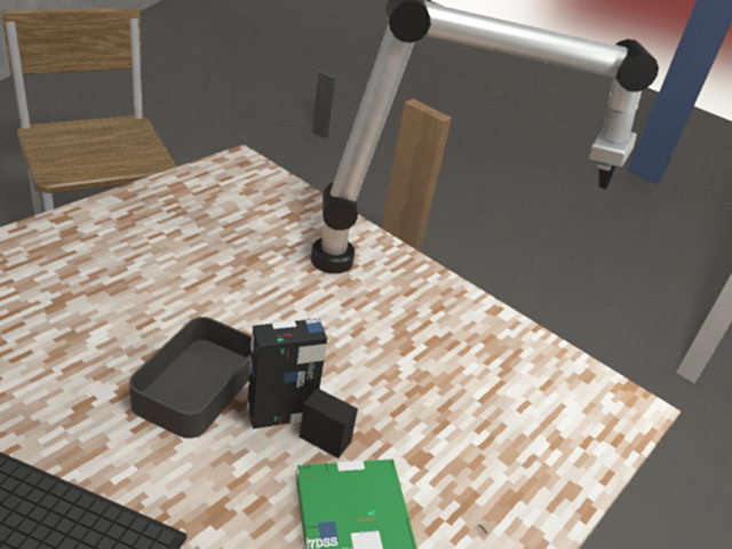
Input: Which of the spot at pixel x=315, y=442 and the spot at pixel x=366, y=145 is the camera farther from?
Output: spot at pixel x=366, y=145
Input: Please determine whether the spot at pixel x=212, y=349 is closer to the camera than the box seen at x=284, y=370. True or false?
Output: False.
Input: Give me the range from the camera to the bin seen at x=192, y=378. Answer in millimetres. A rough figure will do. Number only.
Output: 1105
